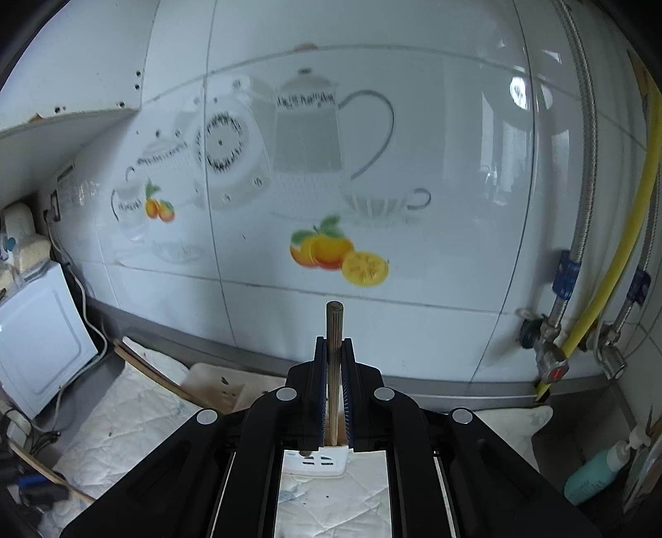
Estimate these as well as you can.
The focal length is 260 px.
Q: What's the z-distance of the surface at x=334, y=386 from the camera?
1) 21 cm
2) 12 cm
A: 2
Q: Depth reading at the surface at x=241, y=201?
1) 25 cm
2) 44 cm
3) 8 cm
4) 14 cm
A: 1
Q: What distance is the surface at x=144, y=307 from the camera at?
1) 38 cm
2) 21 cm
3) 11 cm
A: 1
